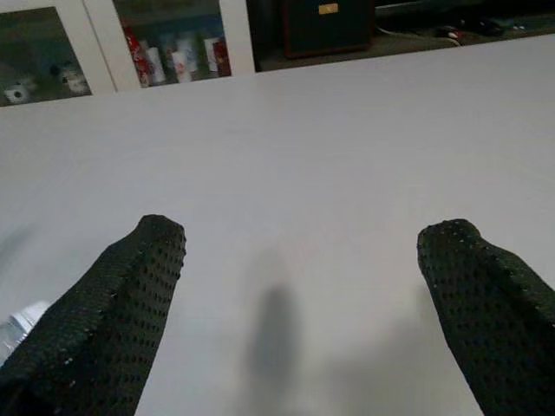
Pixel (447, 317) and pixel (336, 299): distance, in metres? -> 0.08
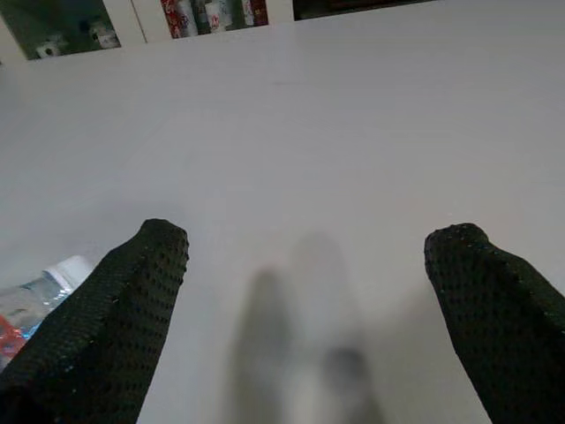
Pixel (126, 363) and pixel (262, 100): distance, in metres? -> 0.25
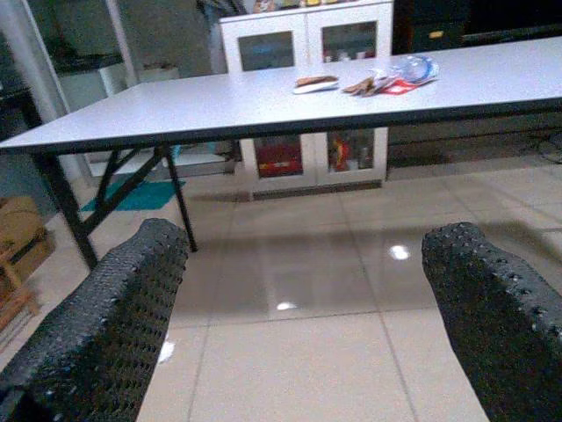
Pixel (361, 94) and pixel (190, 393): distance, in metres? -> 0.84
